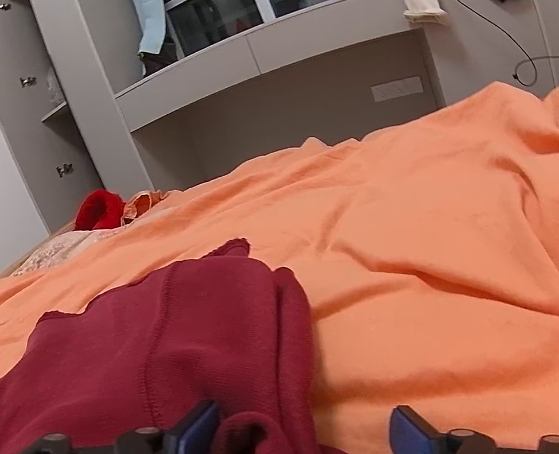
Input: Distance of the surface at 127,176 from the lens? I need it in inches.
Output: About 80.0 in
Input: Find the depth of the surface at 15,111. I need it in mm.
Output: About 1890 mm
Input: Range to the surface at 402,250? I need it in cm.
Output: About 26.1 cm
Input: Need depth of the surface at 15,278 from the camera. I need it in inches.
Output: About 29.4 in
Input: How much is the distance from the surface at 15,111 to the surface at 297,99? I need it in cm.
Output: About 152.9 cm
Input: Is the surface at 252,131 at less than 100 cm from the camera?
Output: Nope
